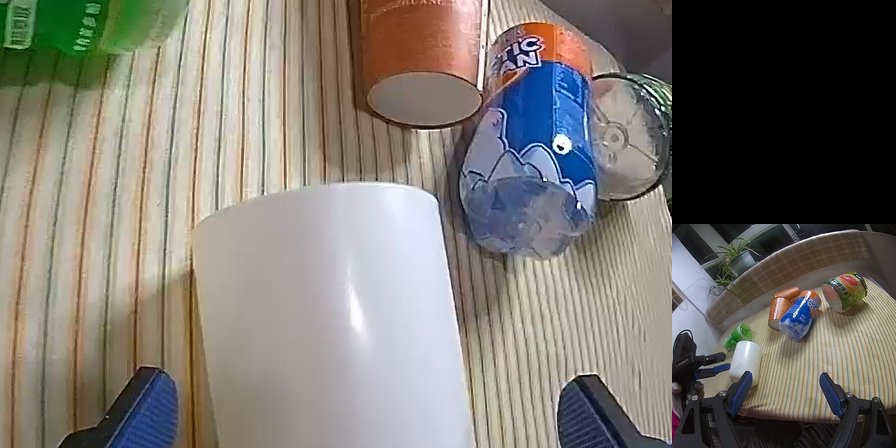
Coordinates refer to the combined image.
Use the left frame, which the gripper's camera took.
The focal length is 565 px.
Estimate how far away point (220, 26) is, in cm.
21.9
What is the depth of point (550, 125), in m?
0.24
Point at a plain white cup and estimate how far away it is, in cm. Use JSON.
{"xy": [338, 374], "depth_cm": 11.9}
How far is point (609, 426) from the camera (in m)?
0.09
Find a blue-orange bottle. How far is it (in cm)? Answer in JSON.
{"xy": [534, 145], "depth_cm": 23.6}
